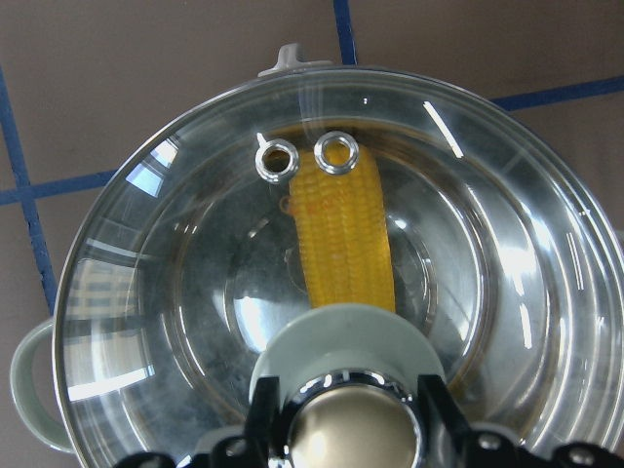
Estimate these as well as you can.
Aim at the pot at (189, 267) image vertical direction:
Up
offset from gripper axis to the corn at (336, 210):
Left: 1 mm / up: 64 mm
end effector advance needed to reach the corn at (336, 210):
72 mm
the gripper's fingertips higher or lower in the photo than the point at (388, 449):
Higher
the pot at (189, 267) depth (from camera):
239 mm
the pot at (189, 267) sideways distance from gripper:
Left: 78 mm
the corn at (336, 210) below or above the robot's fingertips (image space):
Above
